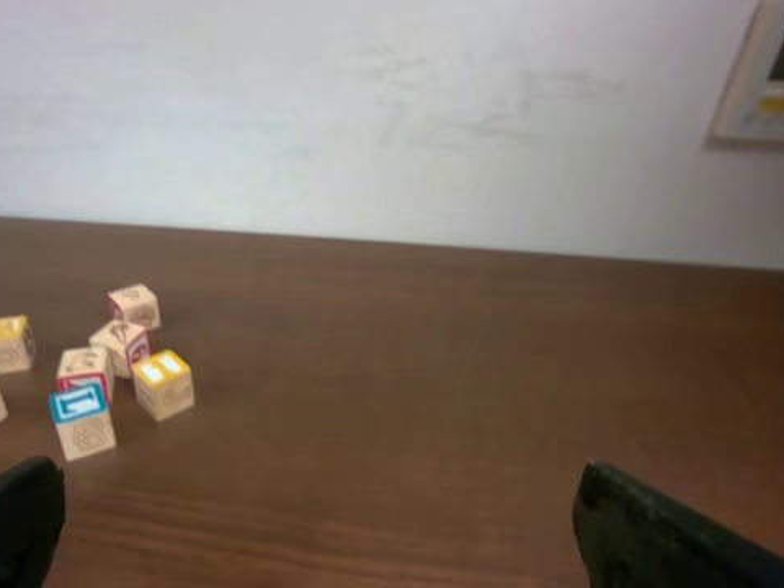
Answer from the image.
### Going 46 cm along the direction the fingers point: short of the blue-framed block located at (77, 402) still?
A) No
B) Yes
A)

### Relative to the hand, does the blue-framed block located at (77, 402) fall on the left or right?
A) right
B) left
B)

